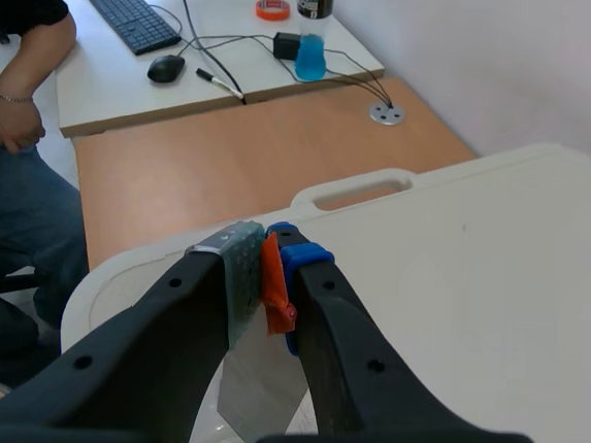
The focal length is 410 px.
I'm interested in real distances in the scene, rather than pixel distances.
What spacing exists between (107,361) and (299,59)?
87.9 centimetres

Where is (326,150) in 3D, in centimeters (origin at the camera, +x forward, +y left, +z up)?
(74.9, -5.7, 13.0)

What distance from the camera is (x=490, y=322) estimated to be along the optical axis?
301 mm

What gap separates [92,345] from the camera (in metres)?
0.068

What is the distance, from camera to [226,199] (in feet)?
2.188

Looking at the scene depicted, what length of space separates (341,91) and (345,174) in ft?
0.827

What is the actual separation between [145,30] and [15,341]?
773 mm

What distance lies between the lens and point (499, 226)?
0.361 m

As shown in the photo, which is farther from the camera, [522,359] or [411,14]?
[411,14]

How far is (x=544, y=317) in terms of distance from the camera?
1.001 ft

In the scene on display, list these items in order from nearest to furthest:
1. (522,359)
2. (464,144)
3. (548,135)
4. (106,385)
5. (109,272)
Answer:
1. (106,385)
2. (522,359)
3. (109,272)
4. (548,135)
5. (464,144)

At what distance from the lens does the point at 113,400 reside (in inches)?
2.48

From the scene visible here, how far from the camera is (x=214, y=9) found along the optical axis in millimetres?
1056

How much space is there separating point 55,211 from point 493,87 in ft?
2.970

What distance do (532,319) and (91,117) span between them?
779 millimetres

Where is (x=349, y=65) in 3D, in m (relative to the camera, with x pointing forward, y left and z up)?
(0.913, -0.121, 0.353)

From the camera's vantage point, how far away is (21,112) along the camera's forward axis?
2.638ft

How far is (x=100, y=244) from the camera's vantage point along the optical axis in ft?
1.975

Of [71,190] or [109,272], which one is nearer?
[109,272]

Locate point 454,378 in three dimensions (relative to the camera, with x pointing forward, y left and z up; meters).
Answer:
(0.274, -0.110, -0.109)

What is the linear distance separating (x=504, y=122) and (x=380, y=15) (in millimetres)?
414

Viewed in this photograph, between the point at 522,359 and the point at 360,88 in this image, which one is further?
the point at 360,88

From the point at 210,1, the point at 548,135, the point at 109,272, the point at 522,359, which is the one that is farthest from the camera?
the point at 210,1
